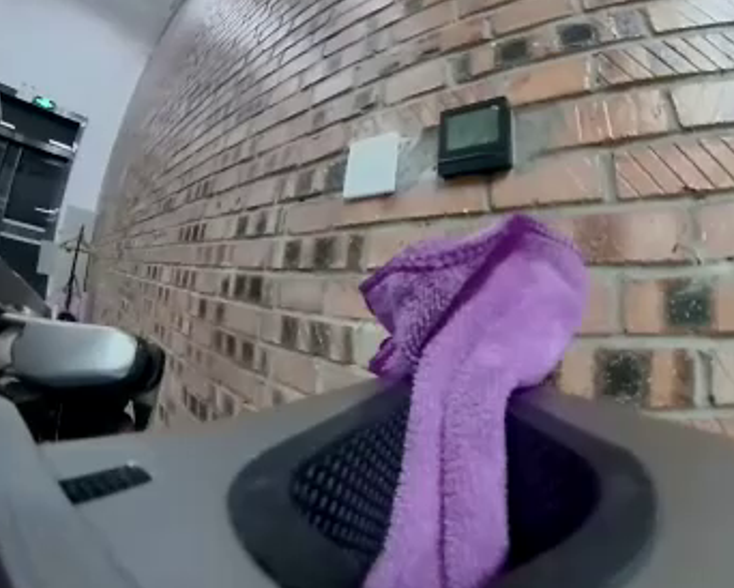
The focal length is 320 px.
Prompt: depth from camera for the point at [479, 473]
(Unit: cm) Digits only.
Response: 8.0

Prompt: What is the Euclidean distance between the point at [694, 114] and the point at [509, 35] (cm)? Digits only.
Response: 24.8

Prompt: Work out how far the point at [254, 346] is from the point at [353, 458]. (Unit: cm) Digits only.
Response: 57.9

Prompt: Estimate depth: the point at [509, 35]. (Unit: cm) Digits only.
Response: 29.5

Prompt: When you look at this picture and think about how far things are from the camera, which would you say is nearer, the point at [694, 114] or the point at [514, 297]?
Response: point at [514, 297]

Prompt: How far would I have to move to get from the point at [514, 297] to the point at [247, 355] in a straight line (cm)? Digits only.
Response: 61.6

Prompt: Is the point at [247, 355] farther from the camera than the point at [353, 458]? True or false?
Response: True.

